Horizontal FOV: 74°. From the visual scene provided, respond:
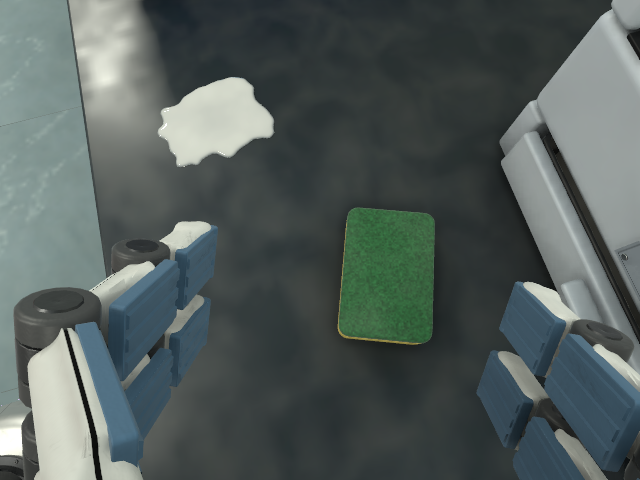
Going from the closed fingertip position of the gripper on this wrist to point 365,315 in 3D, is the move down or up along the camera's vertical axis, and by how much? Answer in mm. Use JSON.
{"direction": "down", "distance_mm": 23}

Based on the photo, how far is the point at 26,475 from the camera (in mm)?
90

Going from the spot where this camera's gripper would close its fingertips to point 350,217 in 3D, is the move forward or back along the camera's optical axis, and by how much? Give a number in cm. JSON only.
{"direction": "forward", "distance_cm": 16.7}

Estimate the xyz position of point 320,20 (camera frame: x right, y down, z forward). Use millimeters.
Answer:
(0, -209, 402)

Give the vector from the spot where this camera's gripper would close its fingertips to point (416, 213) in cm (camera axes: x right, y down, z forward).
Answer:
(6.0, -4.9, 16.7)

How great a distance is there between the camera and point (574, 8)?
1.313ft

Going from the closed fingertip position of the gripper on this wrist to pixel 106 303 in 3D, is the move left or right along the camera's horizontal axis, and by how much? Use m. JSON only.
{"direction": "left", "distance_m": 0.060}

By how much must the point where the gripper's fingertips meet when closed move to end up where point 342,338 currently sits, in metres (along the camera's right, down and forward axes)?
(0.005, 0.046, 0.175)

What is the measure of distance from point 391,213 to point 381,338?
91mm

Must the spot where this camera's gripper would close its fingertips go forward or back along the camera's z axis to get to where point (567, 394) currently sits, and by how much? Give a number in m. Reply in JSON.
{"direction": "back", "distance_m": 0.036}

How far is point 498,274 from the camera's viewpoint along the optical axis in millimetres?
331

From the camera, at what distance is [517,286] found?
0.470ft

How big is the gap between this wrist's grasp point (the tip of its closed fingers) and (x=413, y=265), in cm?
16.6

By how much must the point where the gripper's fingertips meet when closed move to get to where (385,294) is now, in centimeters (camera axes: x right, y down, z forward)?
(3.4, 0.9, 15.1)

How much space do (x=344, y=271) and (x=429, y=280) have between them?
0.060 m

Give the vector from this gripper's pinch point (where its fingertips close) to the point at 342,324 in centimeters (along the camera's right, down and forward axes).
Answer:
(0.4, 2.9, 14.6)

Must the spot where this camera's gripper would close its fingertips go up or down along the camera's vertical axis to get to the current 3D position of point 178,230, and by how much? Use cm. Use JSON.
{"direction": "up", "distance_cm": 3.2}

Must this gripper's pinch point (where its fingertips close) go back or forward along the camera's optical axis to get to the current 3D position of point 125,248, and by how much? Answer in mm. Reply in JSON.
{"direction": "back", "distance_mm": 33}

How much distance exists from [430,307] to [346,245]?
2.88 inches

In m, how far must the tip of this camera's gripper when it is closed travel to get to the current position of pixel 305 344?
0.182
